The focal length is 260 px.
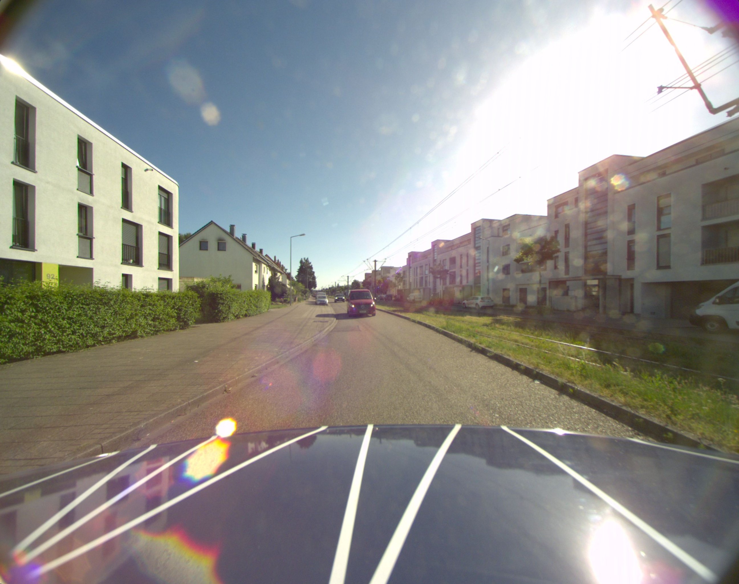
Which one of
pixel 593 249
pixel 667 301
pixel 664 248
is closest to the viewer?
pixel 664 248

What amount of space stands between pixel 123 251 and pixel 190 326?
24.0ft

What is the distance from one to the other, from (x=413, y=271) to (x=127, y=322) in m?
65.2

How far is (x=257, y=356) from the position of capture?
6.72 m

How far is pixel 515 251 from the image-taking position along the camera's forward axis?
1385 inches

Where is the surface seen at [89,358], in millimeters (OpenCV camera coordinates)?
(-6735, 1504, 6199)

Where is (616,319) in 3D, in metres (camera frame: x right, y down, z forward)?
(15.73, 1.58, 16.62)

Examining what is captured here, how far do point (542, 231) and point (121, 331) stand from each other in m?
37.6

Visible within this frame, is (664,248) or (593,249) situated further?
(593,249)

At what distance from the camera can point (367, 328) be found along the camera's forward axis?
41.4ft

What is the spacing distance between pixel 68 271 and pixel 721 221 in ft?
115

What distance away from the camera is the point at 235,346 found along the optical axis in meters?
7.70

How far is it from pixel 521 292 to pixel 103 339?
129ft

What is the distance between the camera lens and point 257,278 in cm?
3620

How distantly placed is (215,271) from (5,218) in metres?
26.1

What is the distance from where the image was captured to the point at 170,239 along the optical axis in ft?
56.7

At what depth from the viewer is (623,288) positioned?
2181 cm

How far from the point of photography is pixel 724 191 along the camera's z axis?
54.3ft

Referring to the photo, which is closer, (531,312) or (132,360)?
(132,360)

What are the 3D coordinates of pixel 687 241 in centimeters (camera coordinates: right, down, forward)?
(2102, -357, 1723)

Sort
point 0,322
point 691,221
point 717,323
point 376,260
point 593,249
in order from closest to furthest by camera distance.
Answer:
point 0,322 < point 717,323 < point 691,221 < point 593,249 < point 376,260

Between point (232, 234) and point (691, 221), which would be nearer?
point (691, 221)

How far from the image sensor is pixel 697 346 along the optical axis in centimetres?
795
